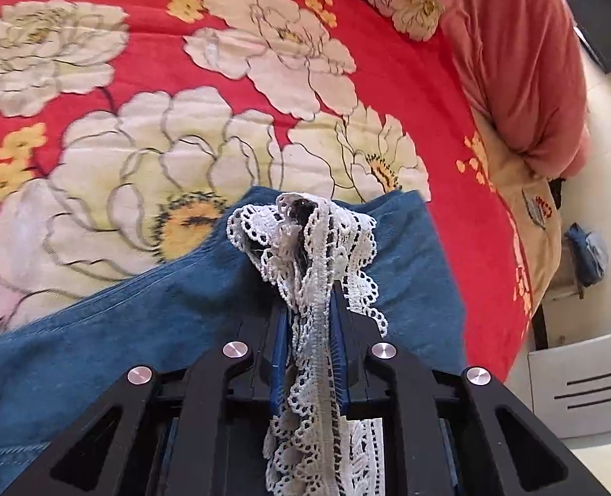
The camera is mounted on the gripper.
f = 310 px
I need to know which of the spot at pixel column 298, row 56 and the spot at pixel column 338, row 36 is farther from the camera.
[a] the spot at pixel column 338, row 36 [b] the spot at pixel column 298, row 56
a
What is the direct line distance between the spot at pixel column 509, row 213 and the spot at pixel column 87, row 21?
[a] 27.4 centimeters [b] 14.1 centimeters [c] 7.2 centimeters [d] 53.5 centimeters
d
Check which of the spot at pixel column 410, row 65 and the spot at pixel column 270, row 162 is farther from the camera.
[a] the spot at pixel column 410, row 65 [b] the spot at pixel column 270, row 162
a
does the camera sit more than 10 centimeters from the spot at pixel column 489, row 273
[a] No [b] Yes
b
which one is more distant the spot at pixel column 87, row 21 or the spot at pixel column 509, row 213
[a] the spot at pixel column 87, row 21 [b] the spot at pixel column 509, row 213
b
